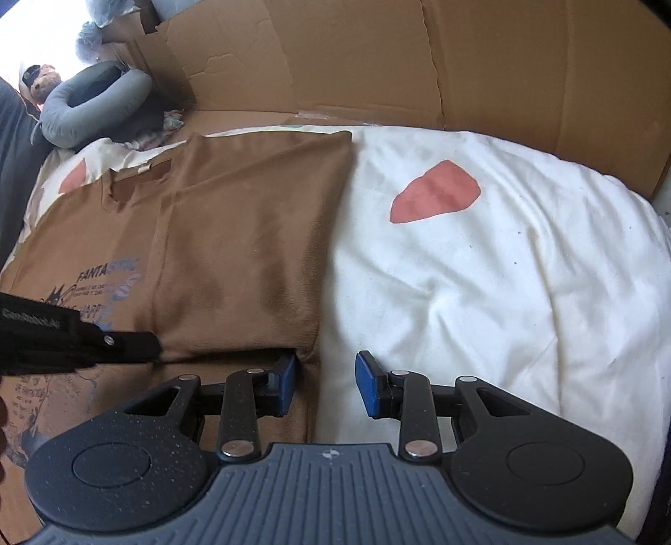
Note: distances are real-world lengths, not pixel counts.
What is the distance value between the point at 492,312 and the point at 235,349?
150 mm

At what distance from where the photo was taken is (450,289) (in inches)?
6.77

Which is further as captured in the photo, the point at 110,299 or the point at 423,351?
the point at 110,299

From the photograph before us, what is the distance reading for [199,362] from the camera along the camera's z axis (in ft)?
0.601

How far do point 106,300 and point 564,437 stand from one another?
12.25 inches

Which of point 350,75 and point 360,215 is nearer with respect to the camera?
point 360,215

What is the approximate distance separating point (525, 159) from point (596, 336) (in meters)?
0.155

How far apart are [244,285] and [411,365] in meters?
0.120

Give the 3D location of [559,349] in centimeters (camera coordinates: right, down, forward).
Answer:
(12.1, 3.5, 13.4)

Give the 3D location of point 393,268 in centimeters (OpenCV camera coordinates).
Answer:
(3.5, -1.0, 19.0)

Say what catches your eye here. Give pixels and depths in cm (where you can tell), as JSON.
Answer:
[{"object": "pillow", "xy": [84, 105]}, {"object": "shirt", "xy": [235, 235], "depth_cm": 23.5}, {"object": "duvet", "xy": [482, 273], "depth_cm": 17.0}]

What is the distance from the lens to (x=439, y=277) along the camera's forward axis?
178mm

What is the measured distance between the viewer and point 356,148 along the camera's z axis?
10.65 inches

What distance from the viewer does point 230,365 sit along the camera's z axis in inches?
7.07

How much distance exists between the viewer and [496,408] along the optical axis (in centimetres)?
7.4

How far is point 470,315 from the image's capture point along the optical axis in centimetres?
16.0

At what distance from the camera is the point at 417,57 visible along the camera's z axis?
0.726 ft

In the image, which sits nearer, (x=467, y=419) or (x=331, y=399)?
(x=467, y=419)
